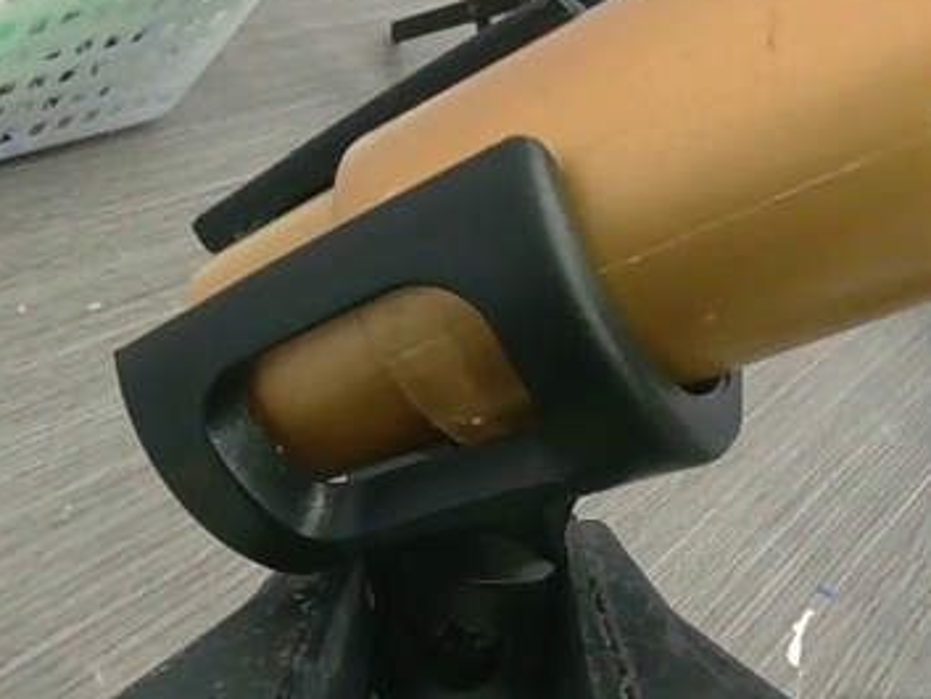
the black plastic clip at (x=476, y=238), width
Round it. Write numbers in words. three centimetres
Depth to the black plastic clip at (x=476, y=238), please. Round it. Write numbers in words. eight centimetres
